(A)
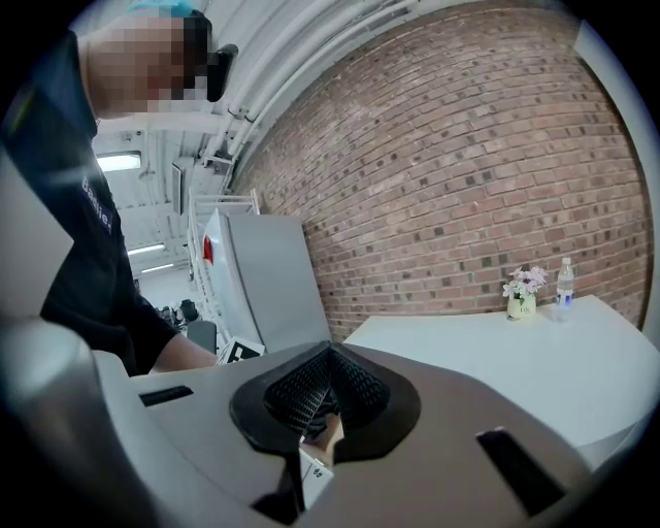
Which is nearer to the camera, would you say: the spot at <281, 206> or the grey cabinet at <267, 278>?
grey cabinet at <267, 278>
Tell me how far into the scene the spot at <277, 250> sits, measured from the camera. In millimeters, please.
880
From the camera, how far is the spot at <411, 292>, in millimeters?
740
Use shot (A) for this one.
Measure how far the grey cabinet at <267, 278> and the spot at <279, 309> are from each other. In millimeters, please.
184
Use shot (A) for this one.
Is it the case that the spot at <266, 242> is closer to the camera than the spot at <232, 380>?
No.
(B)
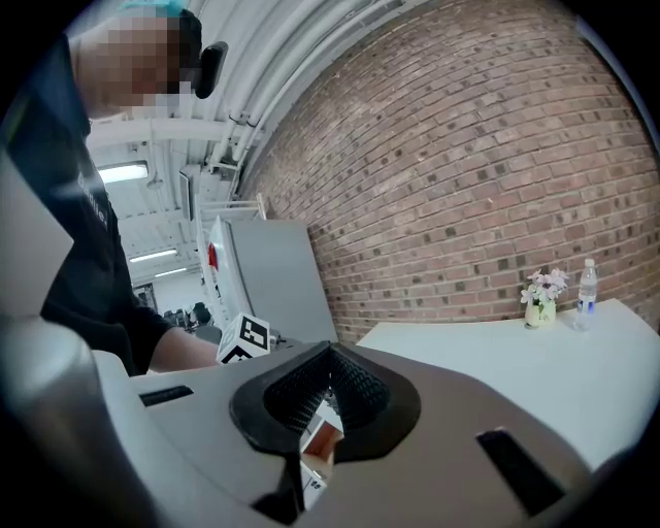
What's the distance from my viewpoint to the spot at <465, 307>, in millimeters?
544
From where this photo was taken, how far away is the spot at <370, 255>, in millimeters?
818
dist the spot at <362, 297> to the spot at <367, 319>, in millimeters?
141
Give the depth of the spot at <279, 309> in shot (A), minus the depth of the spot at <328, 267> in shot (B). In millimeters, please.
-231
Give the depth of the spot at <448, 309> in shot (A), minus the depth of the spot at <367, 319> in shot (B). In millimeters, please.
-274
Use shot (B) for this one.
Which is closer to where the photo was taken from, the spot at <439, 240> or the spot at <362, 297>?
spot at <439, 240>
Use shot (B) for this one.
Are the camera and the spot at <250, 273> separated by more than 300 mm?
Yes.
